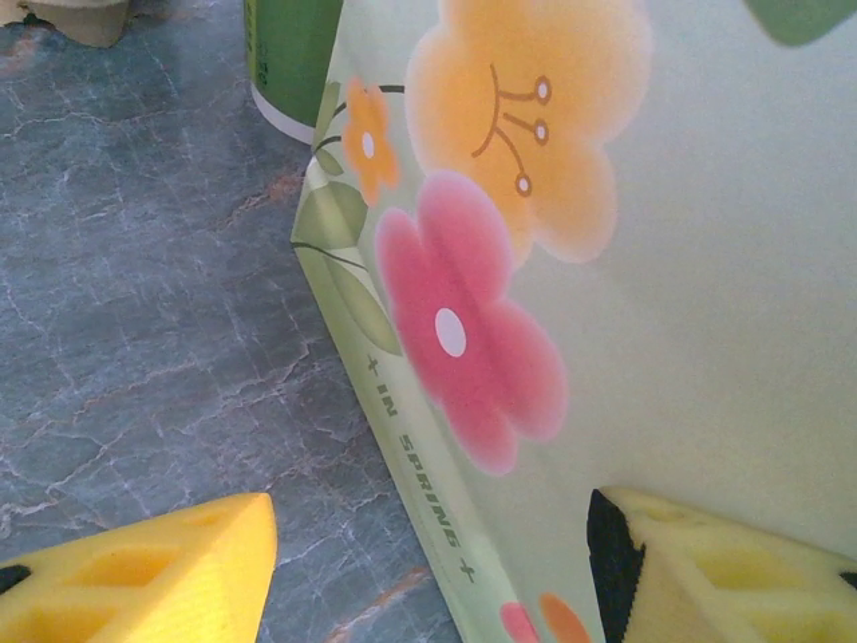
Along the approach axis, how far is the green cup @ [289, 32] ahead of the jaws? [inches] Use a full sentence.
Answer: The forward distance from the fingertips along the gripper's axis to the green cup @ [289, 32] is 5.6 inches.
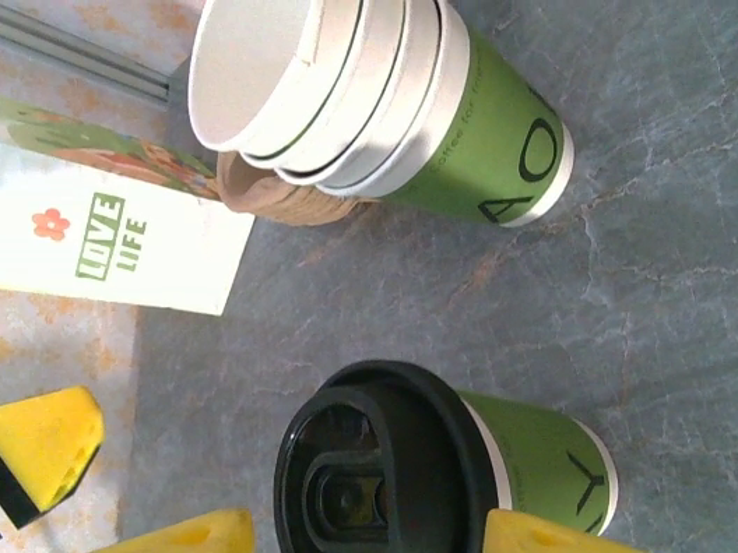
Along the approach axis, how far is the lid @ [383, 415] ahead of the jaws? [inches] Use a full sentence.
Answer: The forward distance from the fingertips along the gripper's axis to the lid @ [383, 415] is 2.3 inches.
